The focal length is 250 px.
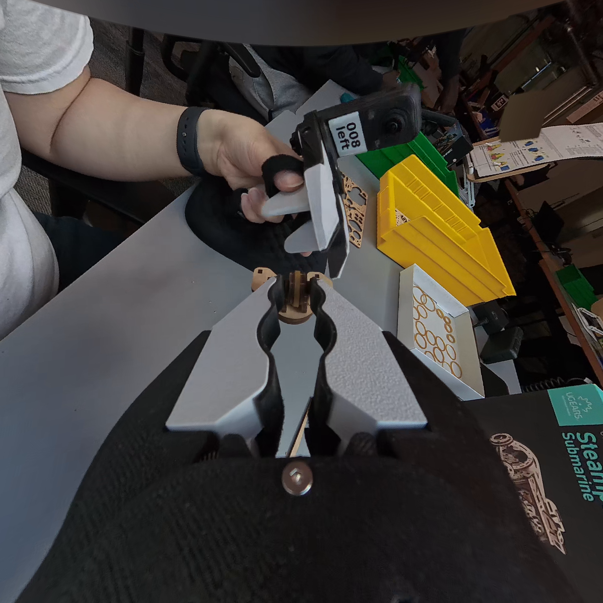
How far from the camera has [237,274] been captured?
0.282m

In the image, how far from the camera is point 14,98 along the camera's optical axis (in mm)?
233

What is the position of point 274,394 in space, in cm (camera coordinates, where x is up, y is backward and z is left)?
(-2.9, -7.9, 0.9)

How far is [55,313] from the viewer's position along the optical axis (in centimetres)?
18.3

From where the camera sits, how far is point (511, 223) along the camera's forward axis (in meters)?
2.390

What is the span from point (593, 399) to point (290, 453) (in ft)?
1.011

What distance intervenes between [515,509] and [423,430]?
0.77 inches

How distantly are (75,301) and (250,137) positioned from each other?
19.7cm

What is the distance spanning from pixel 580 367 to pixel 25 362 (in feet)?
7.010

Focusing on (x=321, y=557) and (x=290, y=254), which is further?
(x=290, y=254)

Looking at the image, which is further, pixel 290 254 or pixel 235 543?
pixel 290 254

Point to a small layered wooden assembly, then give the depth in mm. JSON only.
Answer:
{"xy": [295, 293], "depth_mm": 147}

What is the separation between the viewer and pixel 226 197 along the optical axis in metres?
0.299

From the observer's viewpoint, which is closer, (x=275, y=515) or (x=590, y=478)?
(x=275, y=515)

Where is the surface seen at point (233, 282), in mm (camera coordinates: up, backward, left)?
(21, -275, 74)

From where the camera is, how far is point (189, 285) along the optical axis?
0.812 feet

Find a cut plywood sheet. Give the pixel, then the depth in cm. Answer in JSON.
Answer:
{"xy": [354, 209], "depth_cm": 49.2}

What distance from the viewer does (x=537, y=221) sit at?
2068mm

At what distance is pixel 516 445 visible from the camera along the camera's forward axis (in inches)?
11.25
